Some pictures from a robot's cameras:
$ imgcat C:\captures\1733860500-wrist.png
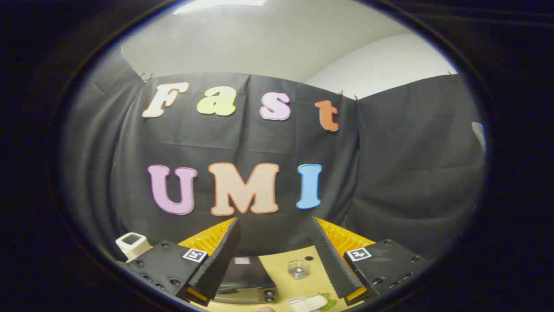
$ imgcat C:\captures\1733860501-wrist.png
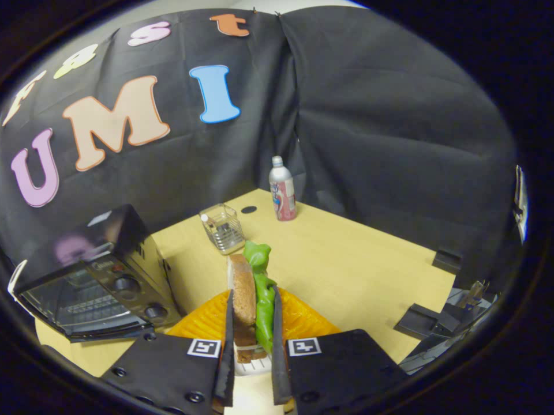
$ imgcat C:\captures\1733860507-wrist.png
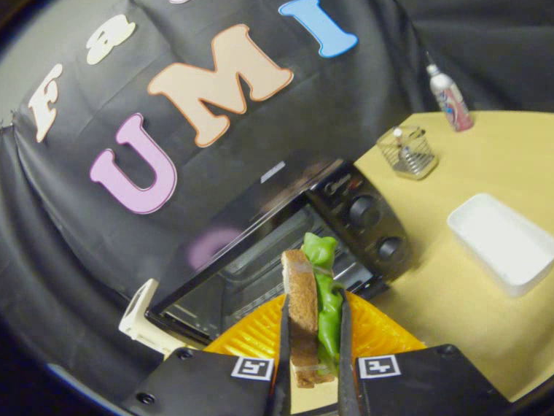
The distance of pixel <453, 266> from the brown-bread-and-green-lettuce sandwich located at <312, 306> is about 237 millimeters.
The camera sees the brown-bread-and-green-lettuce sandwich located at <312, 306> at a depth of 110 millimeters.
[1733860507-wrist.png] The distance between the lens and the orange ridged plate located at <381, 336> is 80 millimeters.
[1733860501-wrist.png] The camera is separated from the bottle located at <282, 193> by 486 millimeters.
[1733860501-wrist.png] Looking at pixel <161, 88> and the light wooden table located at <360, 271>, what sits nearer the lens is the light wooden table located at <360, 271>.
